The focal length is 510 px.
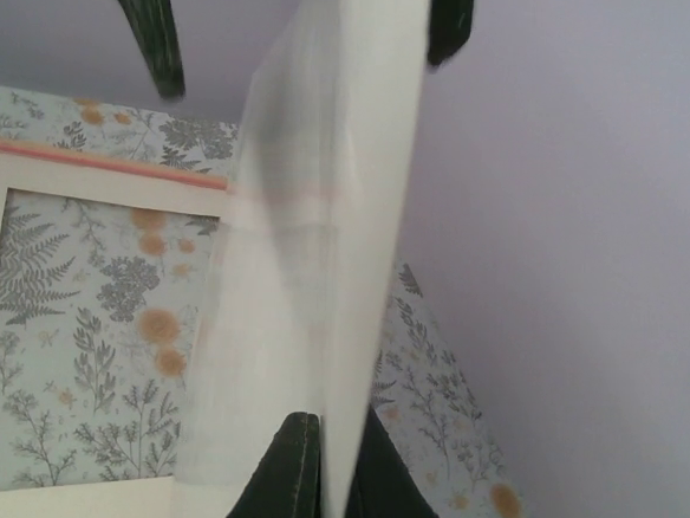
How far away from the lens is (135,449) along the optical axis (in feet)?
1.39

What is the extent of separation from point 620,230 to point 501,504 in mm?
327

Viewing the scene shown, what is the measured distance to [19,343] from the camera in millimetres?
427

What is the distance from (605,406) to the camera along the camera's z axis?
1.750ft

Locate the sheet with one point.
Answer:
(318, 231)

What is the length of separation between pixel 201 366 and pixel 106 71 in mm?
454

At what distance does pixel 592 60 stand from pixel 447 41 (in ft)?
1.65

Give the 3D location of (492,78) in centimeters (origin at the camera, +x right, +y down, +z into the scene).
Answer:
(18.4, -22.7, 64.9)

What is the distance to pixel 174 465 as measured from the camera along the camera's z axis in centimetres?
43.2

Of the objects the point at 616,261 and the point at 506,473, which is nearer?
the point at 616,261

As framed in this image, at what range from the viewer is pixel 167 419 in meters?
0.45

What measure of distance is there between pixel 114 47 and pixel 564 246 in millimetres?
617

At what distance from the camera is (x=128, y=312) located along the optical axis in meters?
0.50

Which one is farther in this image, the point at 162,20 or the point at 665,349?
the point at 665,349

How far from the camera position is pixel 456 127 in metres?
0.70

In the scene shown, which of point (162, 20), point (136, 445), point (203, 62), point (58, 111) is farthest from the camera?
point (203, 62)

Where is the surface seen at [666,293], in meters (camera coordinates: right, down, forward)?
(0.297, 0.032, 0.487)

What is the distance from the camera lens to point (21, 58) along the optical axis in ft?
2.02
